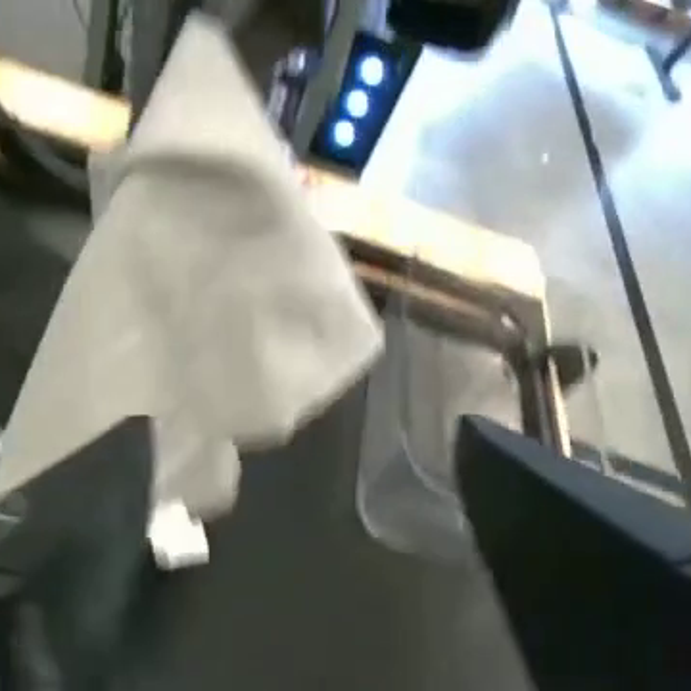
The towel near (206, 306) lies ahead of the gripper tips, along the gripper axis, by 8.8 centimetres.
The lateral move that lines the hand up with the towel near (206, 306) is 2.7 centimetres left.
